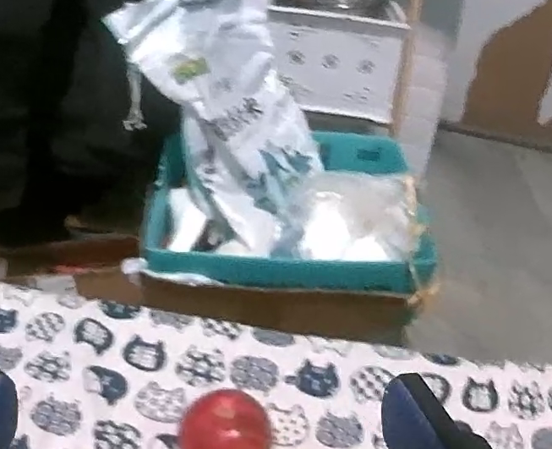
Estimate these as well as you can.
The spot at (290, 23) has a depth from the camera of 735 mm.
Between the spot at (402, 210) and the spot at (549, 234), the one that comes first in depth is the spot at (402, 210).
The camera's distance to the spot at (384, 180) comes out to 582 mm.
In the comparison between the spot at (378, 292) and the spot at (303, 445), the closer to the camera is the spot at (303, 445).
